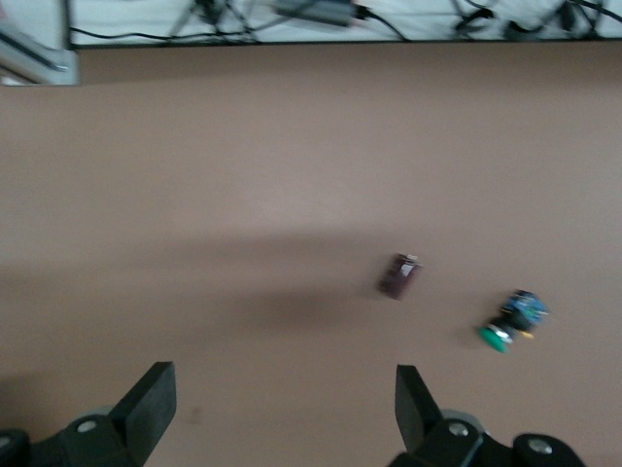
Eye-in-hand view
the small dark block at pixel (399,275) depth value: 17.7 inches
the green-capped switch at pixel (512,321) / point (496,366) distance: 2.7 inches
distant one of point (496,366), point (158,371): point (496,366)
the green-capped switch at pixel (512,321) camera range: 17.9 inches
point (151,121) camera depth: 17.9 inches
